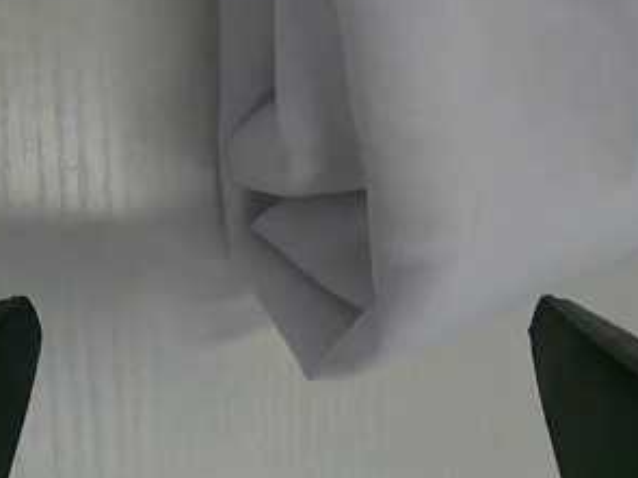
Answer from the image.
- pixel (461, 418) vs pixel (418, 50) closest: pixel (418, 50)
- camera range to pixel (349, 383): 23.0 centimeters
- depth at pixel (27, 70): 16.7 centimeters
